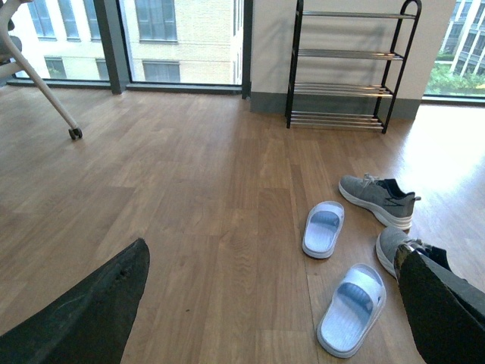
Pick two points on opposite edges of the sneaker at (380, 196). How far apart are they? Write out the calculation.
Physical span ≈ 23.2 cm
Edges: (350, 176), (412, 217)
Span in pixels = sqrt((412 - 350)^2 + (217 - 176)^2) = 74 px
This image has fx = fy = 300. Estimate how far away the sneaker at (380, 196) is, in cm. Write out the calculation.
Distance from the camera = focal length * physical span / span in pixels = 300 * 23.2 / 74 = 94.1 cm
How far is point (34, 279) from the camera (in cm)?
68.8
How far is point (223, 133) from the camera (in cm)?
143.5
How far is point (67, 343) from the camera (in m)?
0.059
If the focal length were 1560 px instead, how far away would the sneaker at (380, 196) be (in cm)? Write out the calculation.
Distance from the camera = focal length * physical span / span in pixels = 1560 * 23.2 / 74 = 489.1 cm
